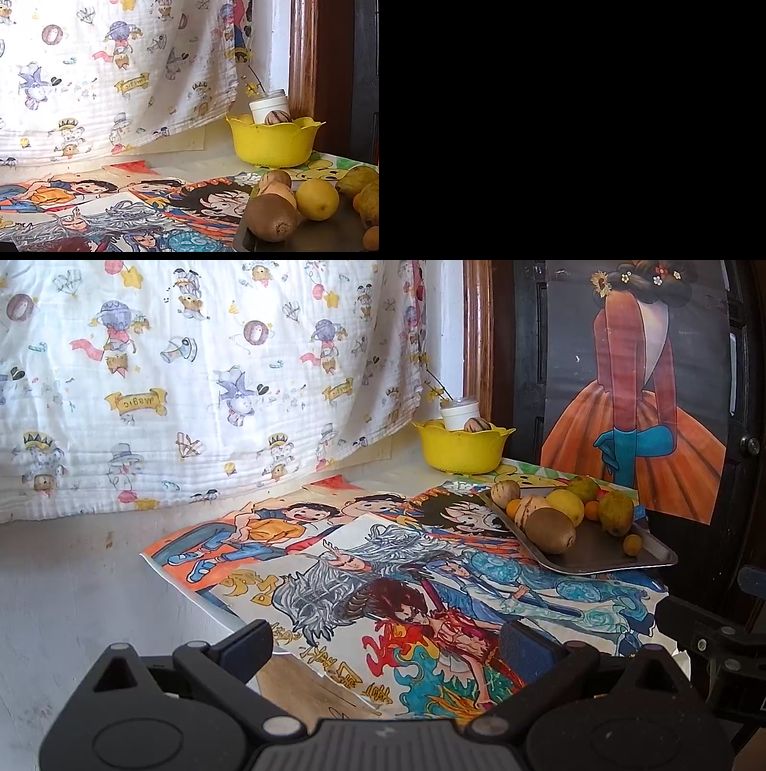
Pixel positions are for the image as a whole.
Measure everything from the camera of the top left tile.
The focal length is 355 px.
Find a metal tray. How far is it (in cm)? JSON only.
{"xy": [331, 242], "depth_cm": 36.8}
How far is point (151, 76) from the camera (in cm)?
61.7
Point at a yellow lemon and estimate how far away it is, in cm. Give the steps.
Pixel: (317, 199)
Opposite edges: (301, 183), (333, 215)
Span in the image = sqrt((333 - 301)^2 + (215 - 183)^2) = 45 px
True span ≈ 5.5 cm
Distance from the camera = focal length * true span / span in the image = 355 * 5.5 / 45 = 43.4 cm
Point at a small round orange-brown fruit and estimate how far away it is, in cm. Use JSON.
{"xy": [374, 238], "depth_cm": 33.7}
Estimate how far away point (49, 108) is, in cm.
49.0
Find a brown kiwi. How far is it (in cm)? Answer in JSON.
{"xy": [272, 218], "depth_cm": 35.8}
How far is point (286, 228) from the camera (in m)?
0.358
